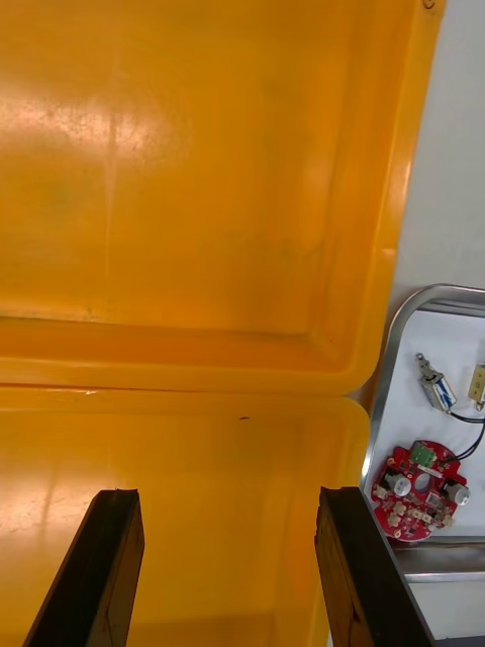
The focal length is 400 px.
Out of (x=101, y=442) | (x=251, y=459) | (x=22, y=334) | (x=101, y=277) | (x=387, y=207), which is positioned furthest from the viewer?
(x=251, y=459)

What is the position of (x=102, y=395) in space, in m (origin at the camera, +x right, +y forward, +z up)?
(-0.073, 0.221, -0.046)

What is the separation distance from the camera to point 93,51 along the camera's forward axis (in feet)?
0.779

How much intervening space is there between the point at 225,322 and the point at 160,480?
13.7 cm

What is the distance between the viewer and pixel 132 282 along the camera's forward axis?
0.273 metres

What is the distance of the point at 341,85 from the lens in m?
0.265

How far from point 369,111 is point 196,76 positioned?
4.34 inches

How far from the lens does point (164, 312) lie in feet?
0.921

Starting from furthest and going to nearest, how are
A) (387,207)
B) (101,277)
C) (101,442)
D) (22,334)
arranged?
(101,442)
(101,277)
(22,334)
(387,207)

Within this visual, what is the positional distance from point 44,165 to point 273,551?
35.1 centimetres

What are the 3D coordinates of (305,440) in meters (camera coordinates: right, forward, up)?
(0.058, 0.314, -0.100)

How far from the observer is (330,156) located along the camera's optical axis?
0.275m

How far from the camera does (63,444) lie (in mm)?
291

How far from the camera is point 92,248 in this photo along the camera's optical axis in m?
0.263

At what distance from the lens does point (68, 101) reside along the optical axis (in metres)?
0.241

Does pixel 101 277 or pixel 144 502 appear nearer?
pixel 101 277

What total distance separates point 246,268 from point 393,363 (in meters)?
0.140

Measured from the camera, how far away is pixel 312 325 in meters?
0.297

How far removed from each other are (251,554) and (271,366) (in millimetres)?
205

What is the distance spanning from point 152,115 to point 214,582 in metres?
0.373

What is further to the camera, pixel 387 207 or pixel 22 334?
pixel 22 334

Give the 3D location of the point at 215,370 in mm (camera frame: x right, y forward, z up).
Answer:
(-10, 228, -32)

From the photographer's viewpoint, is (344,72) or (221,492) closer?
(344,72)
